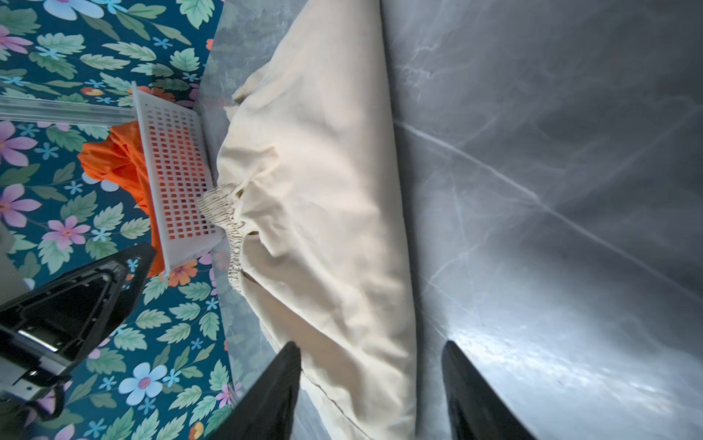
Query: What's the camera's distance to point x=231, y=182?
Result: 0.271 m
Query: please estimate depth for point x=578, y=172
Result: 0.097 m
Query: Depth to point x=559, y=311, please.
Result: 0.107 m
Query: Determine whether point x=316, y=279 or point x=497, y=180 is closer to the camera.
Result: Point x=497, y=180
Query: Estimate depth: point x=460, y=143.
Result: 0.130 m
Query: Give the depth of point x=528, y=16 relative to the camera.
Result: 0.102 m
